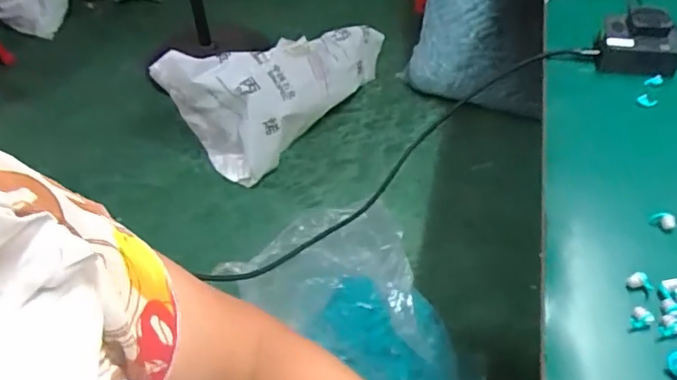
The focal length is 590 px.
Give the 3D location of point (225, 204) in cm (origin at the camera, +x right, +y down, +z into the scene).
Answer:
(-32.1, 4.2, 166.0)

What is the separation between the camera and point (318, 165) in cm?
165.3

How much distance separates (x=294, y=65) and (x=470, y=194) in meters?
0.581

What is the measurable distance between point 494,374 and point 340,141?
2.506ft

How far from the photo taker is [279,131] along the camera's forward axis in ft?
5.014

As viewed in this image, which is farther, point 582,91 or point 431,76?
point 431,76

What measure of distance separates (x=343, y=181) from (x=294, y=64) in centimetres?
34.3

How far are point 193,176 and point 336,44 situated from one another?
1.873ft

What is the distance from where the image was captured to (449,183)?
1.596 meters

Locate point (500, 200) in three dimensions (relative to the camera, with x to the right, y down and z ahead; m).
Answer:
(0.422, 0.026, 1.527)

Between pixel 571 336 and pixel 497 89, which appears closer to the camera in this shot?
pixel 571 336

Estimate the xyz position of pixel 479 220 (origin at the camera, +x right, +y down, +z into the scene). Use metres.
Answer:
(0.363, 0.078, 1.510)

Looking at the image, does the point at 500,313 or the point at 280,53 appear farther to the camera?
the point at 280,53

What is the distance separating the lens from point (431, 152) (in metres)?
1.630

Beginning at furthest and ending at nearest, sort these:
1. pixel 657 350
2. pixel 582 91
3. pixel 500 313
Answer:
1. pixel 500 313
2. pixel 582 91
3. pixel 657 350

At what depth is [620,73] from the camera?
2.134ft

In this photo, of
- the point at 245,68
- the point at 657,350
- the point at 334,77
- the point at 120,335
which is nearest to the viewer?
the point at 120,335

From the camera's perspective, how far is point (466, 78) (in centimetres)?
165.0

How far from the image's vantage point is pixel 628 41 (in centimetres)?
64.6

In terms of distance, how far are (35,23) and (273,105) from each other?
4.395 feet

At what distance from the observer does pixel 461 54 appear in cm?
161.6

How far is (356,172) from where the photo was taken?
1625mm

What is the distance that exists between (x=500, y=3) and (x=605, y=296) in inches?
44.84
